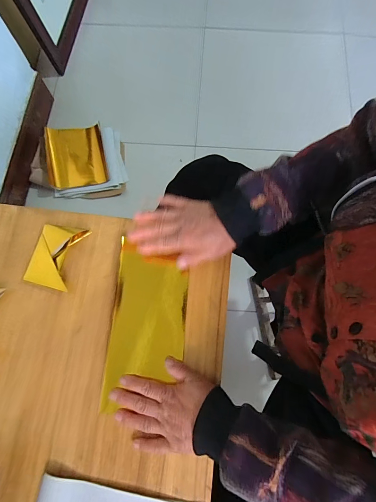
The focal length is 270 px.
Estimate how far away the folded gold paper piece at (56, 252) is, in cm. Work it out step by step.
Endpoints: (67, 228), (43, 286)
Physical span ≈ 9.9 cm
Span in pixels = √((67 − 43)² + (286 − 228)²) = 63 px
Depth = focal length × physical span ÷ span in pixels = 270 × 9.9 ÷ 63 = 42.4 cm
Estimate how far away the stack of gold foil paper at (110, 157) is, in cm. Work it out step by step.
Endpoints: (29, 178), (128, 178)
Physical span ≈ 35.6 cm
Span in pixels = 128 − 29 = 99 px
Depth = focal length × physical span ÷ span in pixels = 270 × 35.6 ÷ 99 = 97.1 cm
